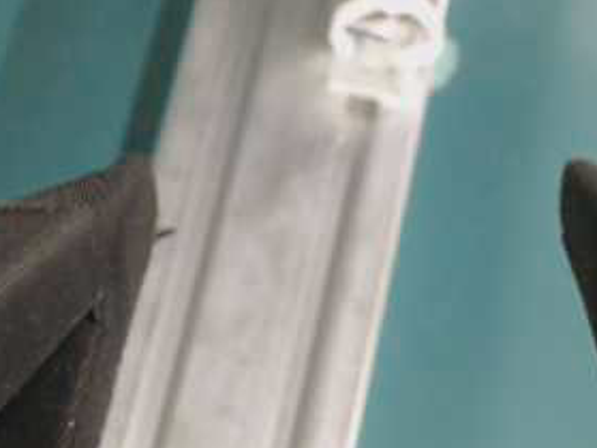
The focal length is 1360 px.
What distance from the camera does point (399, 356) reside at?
1.126ft

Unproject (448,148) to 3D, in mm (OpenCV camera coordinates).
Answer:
(39, -20, 357)

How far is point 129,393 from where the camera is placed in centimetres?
31.4

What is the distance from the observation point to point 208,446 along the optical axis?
1.030ft

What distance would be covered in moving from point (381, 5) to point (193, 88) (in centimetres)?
5.0

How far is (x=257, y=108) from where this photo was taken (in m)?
0.33

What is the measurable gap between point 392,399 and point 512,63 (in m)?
0.10

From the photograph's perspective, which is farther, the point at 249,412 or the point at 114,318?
the point at 249,412

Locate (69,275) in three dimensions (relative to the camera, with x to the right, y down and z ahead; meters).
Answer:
(-0.020, 0.004, 0.123)

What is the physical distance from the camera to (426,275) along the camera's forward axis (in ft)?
1.14

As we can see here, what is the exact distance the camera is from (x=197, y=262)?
1.049 feet

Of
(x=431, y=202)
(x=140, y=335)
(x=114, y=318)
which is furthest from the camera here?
(x=431, y=202)

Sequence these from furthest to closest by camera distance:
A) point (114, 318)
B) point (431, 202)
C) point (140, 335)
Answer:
point (431, 202), point (140, 335), point (114, 318)

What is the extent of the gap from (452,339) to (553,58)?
0.270 ft

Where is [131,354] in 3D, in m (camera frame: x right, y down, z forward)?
(-0.038, 0.029, 0.315)

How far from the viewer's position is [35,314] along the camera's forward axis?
113 mm

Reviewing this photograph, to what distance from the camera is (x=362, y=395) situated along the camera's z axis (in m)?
0.32

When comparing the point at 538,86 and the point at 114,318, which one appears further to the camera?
the point at 538,86

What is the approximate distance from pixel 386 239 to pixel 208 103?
0.176 ft

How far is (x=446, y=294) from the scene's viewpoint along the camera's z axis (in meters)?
0.35

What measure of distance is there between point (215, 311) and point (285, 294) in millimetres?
17
